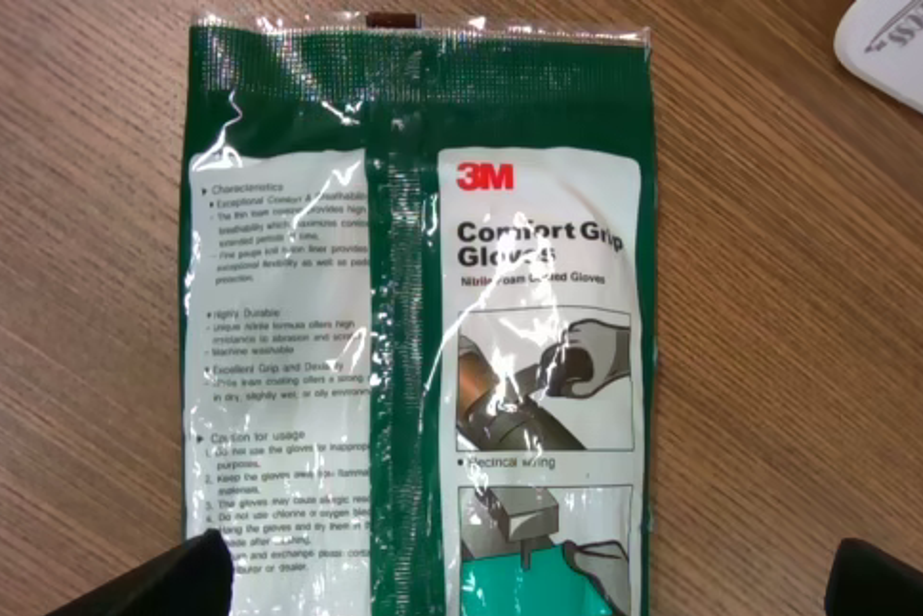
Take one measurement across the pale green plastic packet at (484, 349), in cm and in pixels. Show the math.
True span ≈ 13.3 cm
Opposite edges: (185, 349), (653, 349)
Apparent span = 653 - 185 = 468 px
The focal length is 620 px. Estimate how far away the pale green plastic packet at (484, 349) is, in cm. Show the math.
Depth = focal length × true span / apparent span = 620 × 13.3 / 468 = 17.6 cm
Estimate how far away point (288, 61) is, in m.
0.18
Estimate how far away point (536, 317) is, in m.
0.17
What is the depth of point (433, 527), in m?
0.17
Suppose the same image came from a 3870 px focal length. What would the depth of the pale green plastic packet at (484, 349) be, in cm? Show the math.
Depth = focal length × true span / apparent span = 3870 × 13.3 / 468 = 110.0 cm
